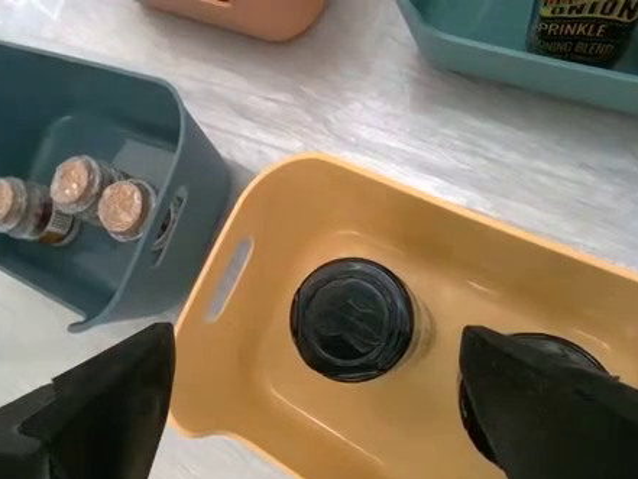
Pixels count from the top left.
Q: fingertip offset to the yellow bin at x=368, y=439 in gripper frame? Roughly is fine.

4 cm right, 12 cm down and 11 cm forward.

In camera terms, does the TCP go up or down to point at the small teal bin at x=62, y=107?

Needs to go up.

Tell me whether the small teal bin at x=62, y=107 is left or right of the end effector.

For the small teal bin at x=62, y=107, it's left.

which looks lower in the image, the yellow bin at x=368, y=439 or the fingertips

The yellow bin at x=368, y=439 is lower in the image.

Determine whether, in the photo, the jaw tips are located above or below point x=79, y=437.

In the photo, the jaw tips are above point x=79, y=437.

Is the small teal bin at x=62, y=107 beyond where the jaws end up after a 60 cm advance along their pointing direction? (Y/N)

N.

